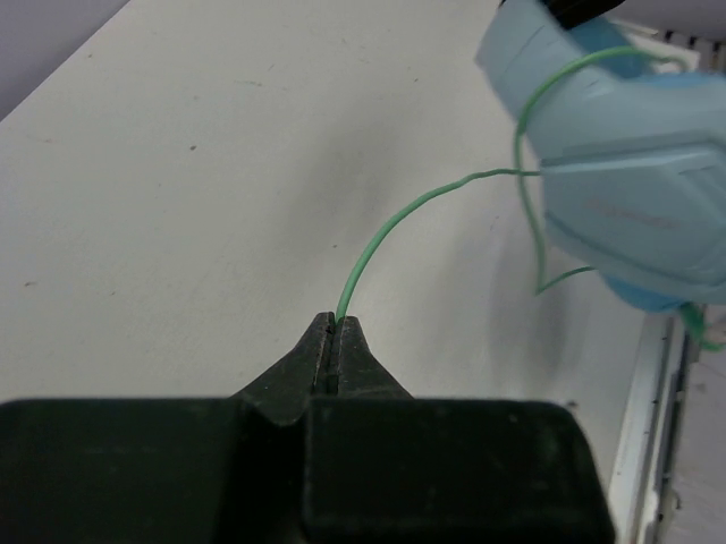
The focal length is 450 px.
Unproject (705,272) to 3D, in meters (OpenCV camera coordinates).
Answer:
(0.156, -0.002, 0.196)

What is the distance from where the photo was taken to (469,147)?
0.48 meters

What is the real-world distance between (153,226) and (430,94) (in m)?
0.34

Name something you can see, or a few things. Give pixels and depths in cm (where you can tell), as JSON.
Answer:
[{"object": "cable", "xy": [389, 224]}, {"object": "ear cup", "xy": [635, 147], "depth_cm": 18.4}]

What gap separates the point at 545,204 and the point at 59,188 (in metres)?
0.47

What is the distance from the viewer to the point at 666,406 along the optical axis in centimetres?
37.5

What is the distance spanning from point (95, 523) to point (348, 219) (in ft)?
1.39

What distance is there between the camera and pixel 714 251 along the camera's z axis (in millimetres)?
188

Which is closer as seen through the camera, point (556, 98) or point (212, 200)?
point (556, 98)

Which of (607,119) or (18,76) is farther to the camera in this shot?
(18,76)

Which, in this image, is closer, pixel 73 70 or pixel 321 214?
pixel 321 214

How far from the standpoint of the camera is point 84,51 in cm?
54.6

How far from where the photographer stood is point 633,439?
0.36m

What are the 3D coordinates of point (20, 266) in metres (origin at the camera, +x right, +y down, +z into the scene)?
(-0.322, -0.009, 0.424)

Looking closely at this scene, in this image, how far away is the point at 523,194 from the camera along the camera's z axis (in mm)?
451

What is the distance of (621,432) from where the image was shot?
362mm

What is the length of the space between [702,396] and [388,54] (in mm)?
481

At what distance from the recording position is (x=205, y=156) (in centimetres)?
47.8
